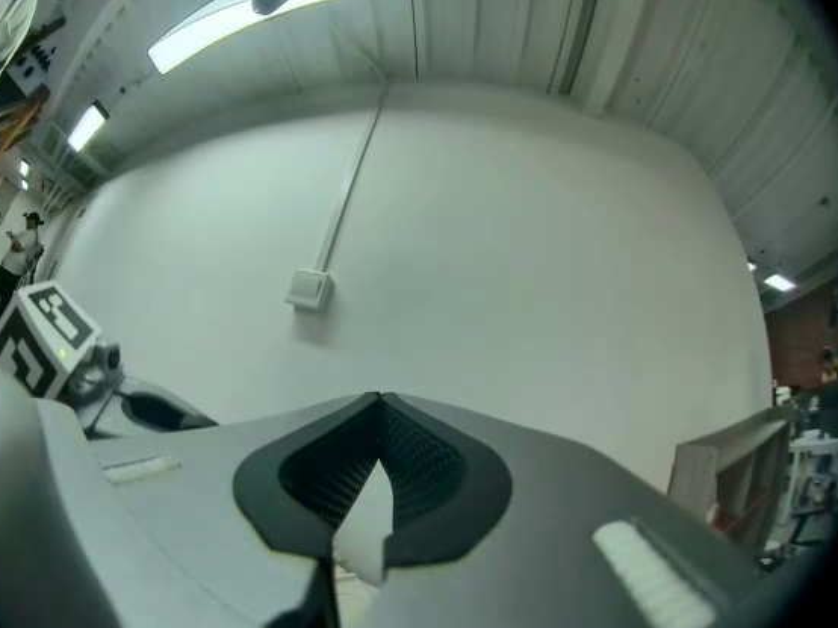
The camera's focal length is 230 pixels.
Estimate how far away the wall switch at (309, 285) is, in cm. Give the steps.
Real size ≈ 8.8 cm
Edge pixels: (305, 309), (313, 271)
Apparent size = sqrt((313 - 305)^2 + (309 - 271)^2) = 39 px
Depth = focal length * real size / apparent size = 230 * 8.8 / 39 = 51.9 cm
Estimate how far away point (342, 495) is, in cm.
6.9
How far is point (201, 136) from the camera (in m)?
1.079
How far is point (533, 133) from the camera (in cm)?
68.4
